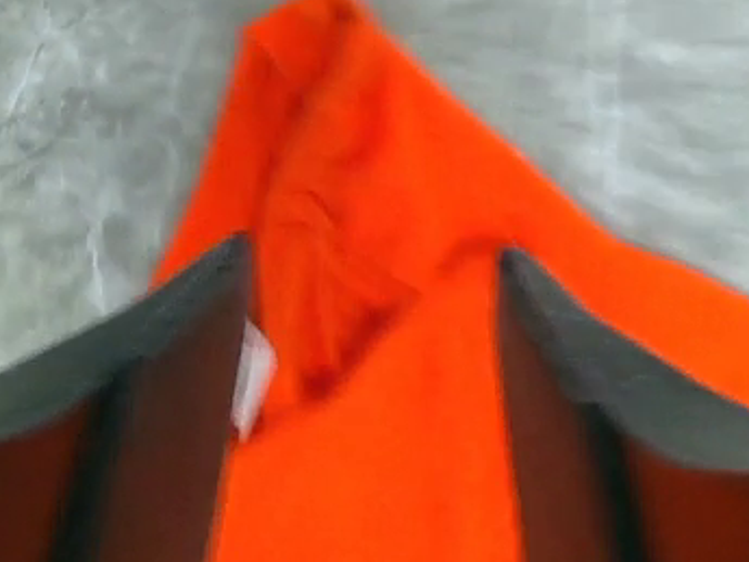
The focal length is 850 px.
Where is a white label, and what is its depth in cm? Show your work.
Position in the image: (257, 389)
Edge pixels: (246, 437), (262, 335)
Size in the image = sqrt((262 - 246)^2 + (437 - 335)^2) = 103 px
Real size ≈ 3.5 cm
Distance = focal length * real size / size in the image = 850 * 3.5 / 103 = 28.9 cm
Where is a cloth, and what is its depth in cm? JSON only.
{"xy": [367, 534], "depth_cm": 30.3}
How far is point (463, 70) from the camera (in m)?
0.30
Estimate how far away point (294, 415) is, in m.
0.29
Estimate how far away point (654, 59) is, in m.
0.33
